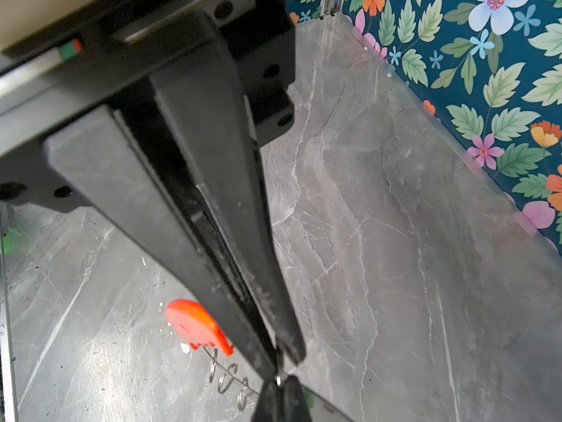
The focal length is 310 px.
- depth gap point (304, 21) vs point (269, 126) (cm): 63.6
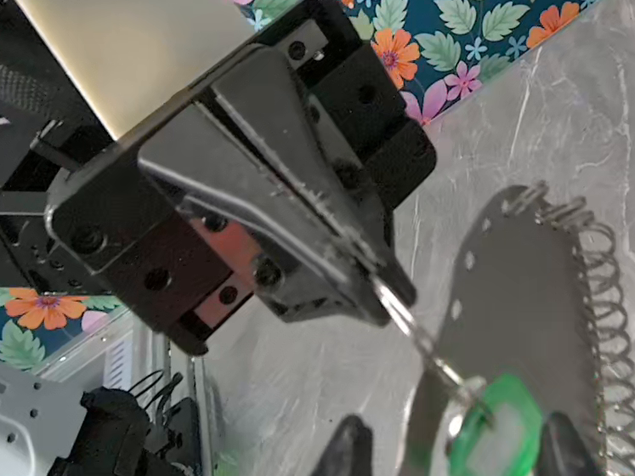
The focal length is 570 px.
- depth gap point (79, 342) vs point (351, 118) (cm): 68.8
